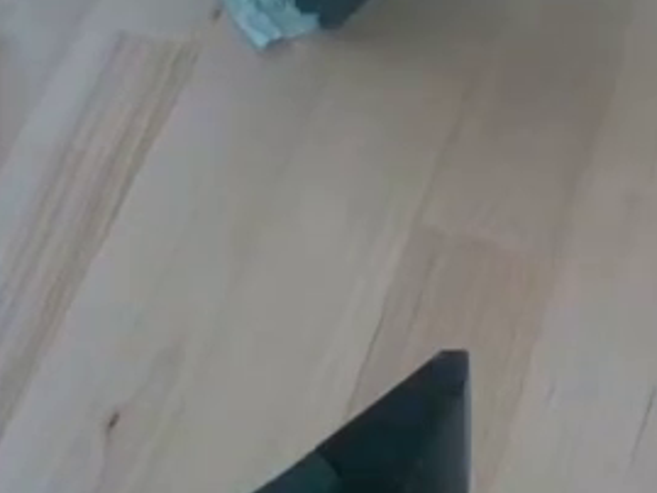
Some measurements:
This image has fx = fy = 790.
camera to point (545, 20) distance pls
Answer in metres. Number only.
0.27
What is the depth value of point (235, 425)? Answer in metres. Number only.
0.24
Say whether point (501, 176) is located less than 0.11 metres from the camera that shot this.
no
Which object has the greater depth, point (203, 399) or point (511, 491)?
point (203, 399)
